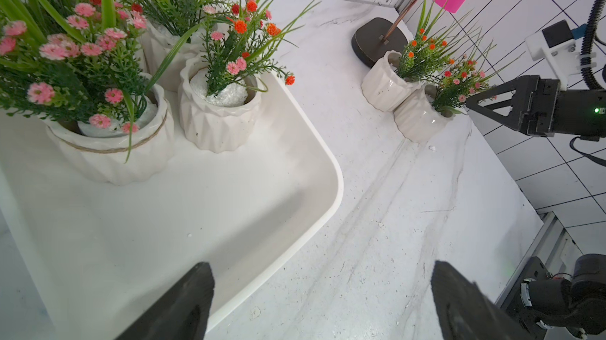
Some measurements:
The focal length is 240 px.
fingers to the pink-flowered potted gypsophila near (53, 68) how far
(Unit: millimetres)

178 millimetres

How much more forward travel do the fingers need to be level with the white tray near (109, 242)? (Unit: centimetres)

9.3 centimetres

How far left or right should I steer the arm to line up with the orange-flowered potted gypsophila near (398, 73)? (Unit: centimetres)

right by 15.6 centimetres

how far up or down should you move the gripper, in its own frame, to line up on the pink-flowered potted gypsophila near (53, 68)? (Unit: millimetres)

up by 61 millimetres

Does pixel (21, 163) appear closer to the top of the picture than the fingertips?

yes

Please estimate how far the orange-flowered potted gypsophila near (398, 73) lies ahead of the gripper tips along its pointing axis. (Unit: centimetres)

39.8 centimetres

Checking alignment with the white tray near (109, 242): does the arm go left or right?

left

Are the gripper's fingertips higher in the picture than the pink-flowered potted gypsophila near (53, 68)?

no

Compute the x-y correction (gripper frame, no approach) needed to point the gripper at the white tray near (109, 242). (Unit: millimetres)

left by 193 millimetres; down by 91 millimetres

